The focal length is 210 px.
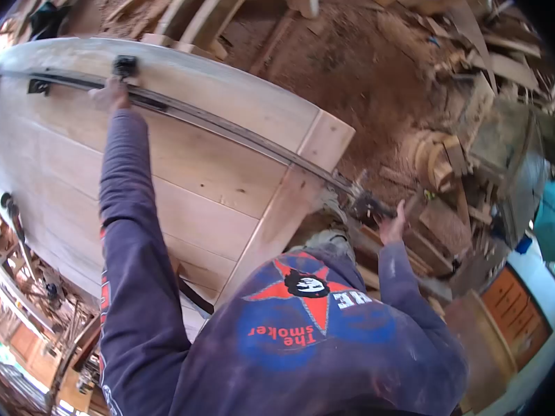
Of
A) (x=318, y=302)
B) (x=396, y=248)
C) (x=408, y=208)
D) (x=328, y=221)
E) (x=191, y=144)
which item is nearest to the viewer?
(x=318, y=302)

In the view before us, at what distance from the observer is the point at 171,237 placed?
53.7 cm

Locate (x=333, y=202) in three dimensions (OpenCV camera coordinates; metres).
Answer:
(0.201, -0.020, 0.749)

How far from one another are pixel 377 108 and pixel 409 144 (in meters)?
0.32

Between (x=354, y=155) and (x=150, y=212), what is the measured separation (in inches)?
49.71

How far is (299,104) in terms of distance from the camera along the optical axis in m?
0.41

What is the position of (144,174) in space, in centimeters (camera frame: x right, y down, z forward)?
(-20.5, -5.4, 28.2)

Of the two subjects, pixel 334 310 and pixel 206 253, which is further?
pixel 206 253

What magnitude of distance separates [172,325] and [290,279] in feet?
0.71

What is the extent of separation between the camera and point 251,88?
0.39m

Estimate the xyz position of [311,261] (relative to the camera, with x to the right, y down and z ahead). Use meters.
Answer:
(0.070, 0.110, 0.422)

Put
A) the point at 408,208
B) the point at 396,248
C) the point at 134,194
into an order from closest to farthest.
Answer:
the point at 134,194, the point at 396,248, the point at 408,208

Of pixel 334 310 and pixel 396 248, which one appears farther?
pixel 396 248

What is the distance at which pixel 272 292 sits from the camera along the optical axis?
302mm

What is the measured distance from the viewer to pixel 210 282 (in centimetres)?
61.1

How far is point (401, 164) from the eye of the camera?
121.6cm

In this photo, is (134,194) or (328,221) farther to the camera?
(328,221)

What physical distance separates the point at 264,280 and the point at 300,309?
0.09m

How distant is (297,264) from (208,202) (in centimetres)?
26.1

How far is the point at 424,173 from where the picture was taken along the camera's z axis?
3.481 feet

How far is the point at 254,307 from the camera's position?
26.7 centimetres

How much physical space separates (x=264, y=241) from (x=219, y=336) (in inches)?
14.36

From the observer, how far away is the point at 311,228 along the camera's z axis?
0.62 m
